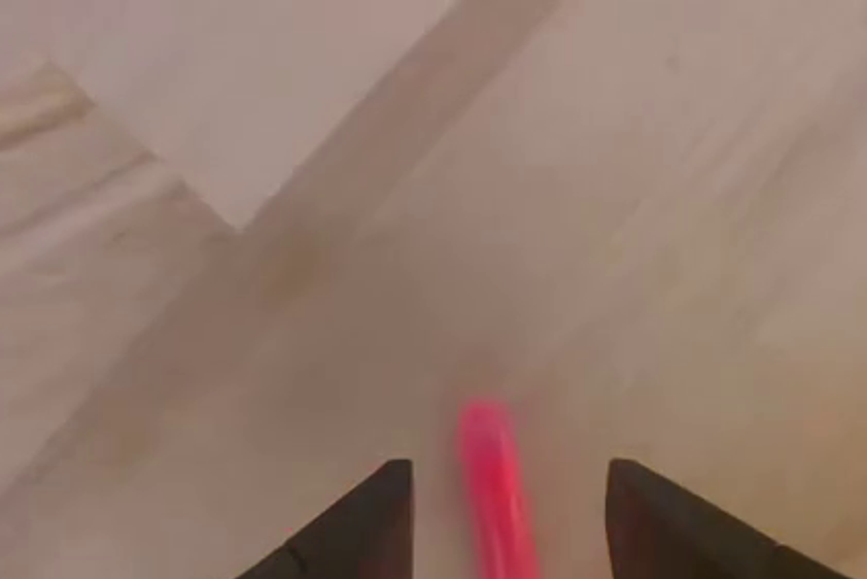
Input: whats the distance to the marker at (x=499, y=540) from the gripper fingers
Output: About 21 millimetres.
